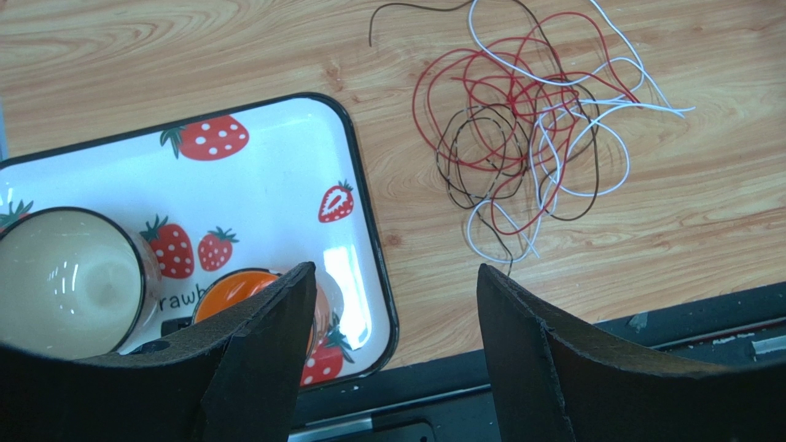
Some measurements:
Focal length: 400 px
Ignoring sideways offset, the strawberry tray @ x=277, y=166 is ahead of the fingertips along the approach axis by 202 mm.
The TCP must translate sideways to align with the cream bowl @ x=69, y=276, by 288 mm left.
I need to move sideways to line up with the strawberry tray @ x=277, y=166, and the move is 116 mm left.
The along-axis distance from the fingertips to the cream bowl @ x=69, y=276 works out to 103 mm.
